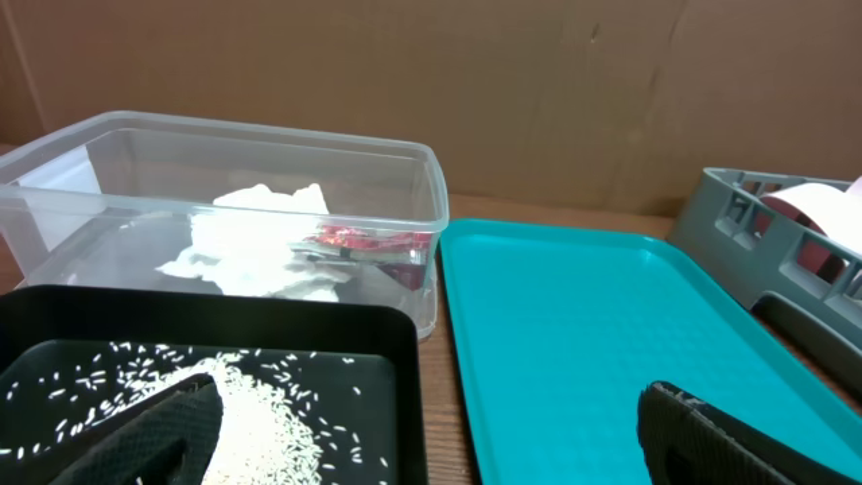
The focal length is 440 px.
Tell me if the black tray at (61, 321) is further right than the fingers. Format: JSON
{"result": false}

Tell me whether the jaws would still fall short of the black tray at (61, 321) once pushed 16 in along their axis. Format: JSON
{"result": false}

